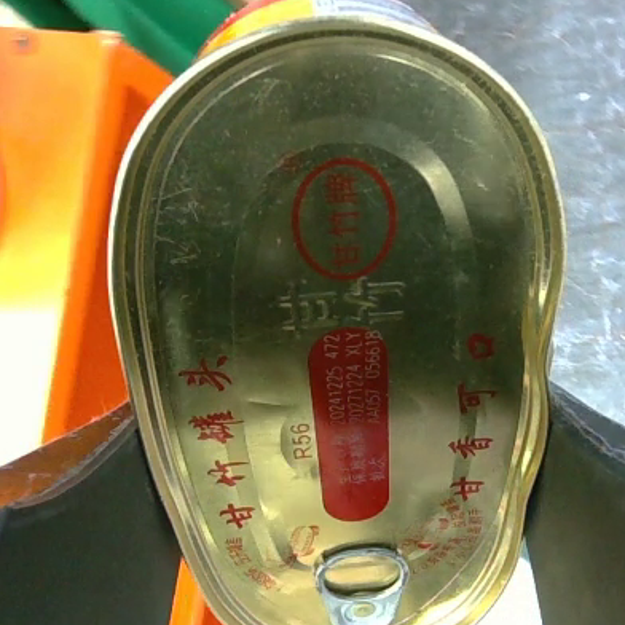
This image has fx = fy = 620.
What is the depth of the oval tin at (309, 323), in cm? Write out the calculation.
Physical size ≈ 6.9 cm
Endpoints: (114, 307), (549, 343)
Size in pixels = √((549 - 114)² + (343 - 307)²) = 436 px
Distance from the camera = focal length × physical size / size in pixels = 620 × 6.9 / 436 = 9.8 cm
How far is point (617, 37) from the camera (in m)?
0.504
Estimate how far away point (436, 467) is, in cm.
10.8
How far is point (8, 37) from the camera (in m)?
0.233
